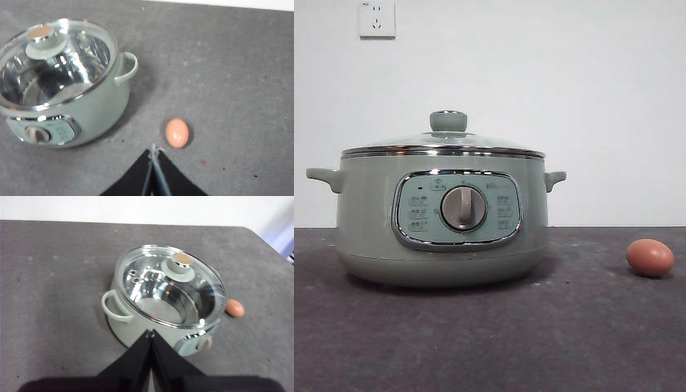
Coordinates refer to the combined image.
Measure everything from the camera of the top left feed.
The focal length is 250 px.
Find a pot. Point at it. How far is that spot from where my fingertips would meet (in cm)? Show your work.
Where the fingertips would meet: at (155, 154), depth: about 13.4 cm
Pot: at (93, 110), depth: about 42.1 cm
Forward = object depth - fingertip depth = 42.1 - 13.4 = 28.7 cm
Right of the fingertips: about -10.5 cm
Down from the fingertips: about -1.9 cm
Straight-line distance = sqrt(forward^2 + right^2 + down^2) = sqrt(28.7^2 + (-10.5)^2 + (-1.9)^2) = 30.6 cm
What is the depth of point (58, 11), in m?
0.799
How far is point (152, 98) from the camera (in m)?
0.549
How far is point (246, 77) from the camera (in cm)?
55.8
